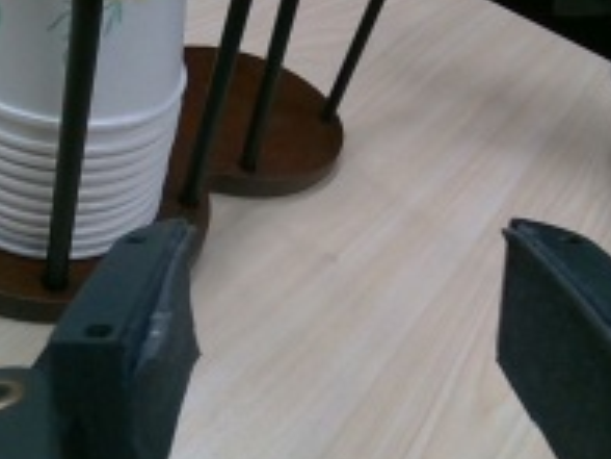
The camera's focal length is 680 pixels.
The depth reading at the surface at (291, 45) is 16.0in.
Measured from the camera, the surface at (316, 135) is 12.5in away.
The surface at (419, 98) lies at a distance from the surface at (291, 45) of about 3.3in.
